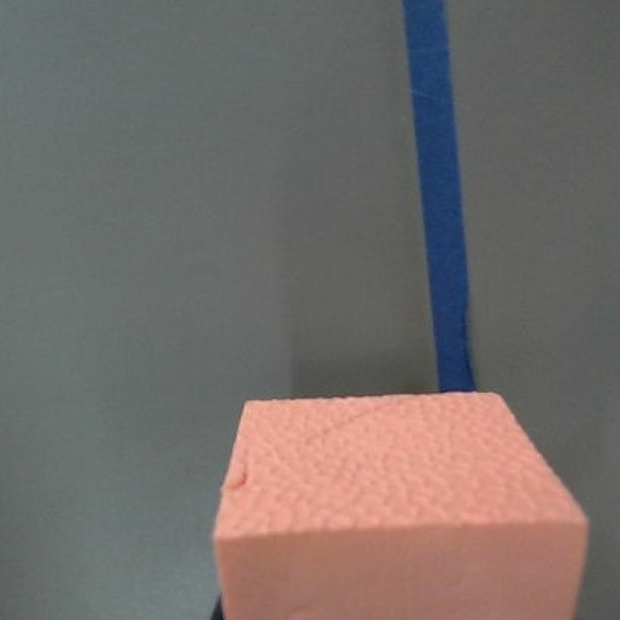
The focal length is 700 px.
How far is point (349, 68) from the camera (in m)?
0.171
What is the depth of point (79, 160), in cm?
18.0
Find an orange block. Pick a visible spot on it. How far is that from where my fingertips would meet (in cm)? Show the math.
Where the fingertips would meet: pixel (381, 604), depth: about 16.0 cm
Orange block: pixel (402, 542), depth: about 10.5 cm
Forward = object depth - fingertip depth = 10.5 - 16.0 = -5.5 cm
Right of the fingertips: about -0.1 cm
Down from the fingertips: about -2.9 cm
Distance = sqrt(forward^2 + right^2 + down^2) = sqrt((-5.5)^2 + (-0.1)^2 + (-2.9)^2) = 6.2 cm
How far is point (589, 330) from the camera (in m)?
0.177
